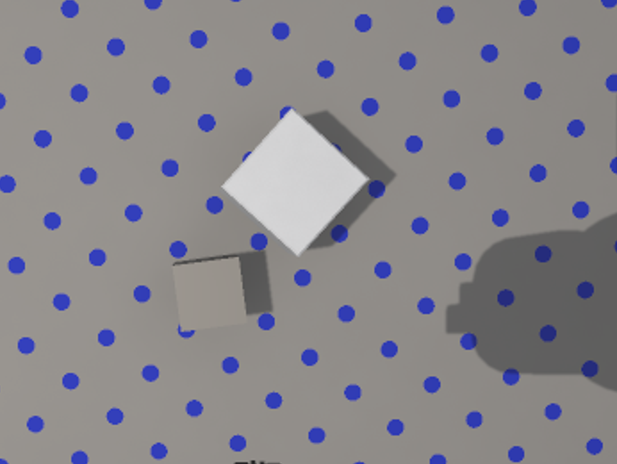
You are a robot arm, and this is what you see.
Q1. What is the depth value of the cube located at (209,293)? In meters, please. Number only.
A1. 0.347

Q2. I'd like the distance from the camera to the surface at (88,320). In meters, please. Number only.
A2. 0.370

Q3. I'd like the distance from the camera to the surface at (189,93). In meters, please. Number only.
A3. 0.377

